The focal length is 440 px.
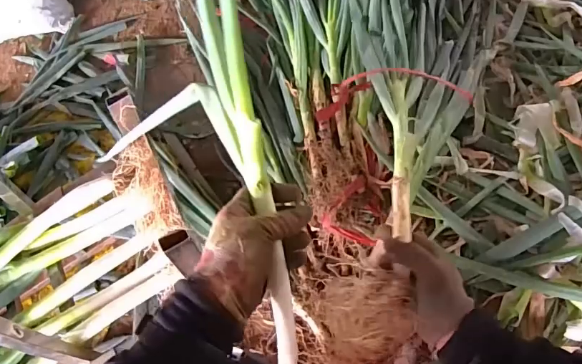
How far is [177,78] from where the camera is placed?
3.498 ft

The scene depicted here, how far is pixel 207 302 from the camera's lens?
0.33 metres

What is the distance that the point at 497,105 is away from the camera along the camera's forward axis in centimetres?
93.5

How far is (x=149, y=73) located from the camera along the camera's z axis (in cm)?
108.8

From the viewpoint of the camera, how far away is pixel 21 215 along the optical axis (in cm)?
70.5

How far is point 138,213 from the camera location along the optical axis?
66.9 cm

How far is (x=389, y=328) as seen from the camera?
42.4cm

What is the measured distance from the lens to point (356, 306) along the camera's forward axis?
0.43 meters

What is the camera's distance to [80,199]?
702 millimetres
